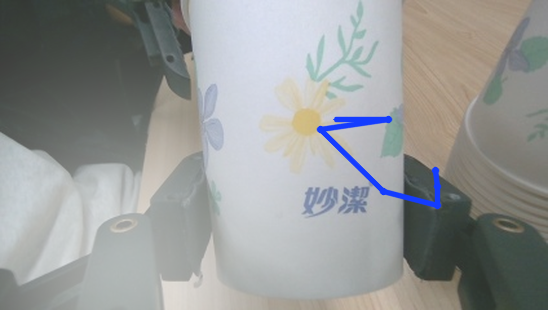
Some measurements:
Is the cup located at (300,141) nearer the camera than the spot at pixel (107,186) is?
yes
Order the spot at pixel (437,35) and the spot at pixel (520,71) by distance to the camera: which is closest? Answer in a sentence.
Of the spot at pixel (437,35) and the spot at pixel (520,71), the shallower in depth is the spot at pixel (520,71).
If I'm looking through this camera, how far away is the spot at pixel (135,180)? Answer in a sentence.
The spot at pixel (135,180) lies at roughly 13 inches from the camera.
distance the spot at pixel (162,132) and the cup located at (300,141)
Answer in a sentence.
Going straight from the spot at pixel (162,132) to the cup located at (300,141) covers 13 inches.
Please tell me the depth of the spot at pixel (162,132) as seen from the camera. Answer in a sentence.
The depth at the spot at pixel (162,132) is 14 inches.
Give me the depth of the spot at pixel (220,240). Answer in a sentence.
Looking through the camera, the spot at pixel (220,240) is about 3 inches away.
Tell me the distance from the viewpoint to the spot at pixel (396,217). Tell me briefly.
The spot at pixel (396,217) sits 3 inches from the camera.
